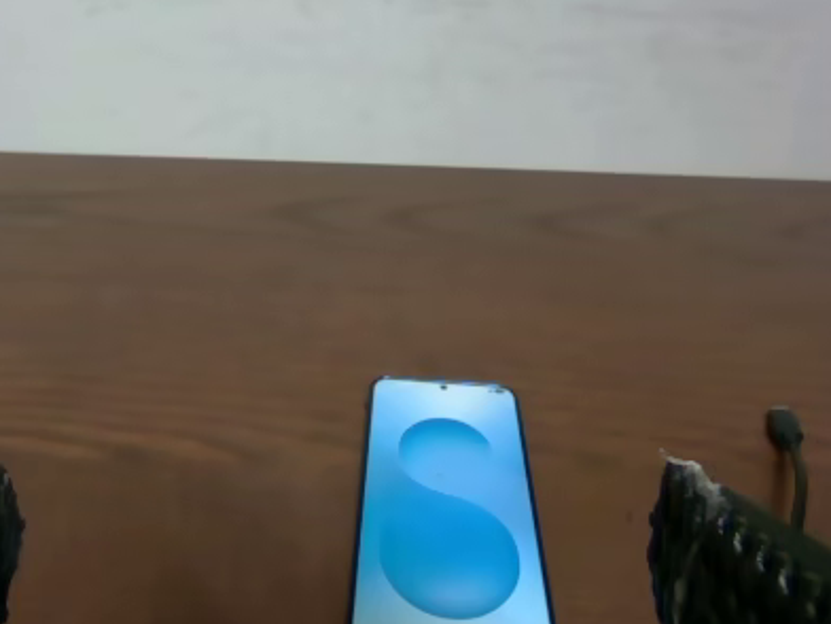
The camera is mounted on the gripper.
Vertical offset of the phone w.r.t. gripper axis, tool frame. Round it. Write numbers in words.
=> down: six inches
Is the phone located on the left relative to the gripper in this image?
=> no
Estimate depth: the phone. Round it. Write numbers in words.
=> ten inches
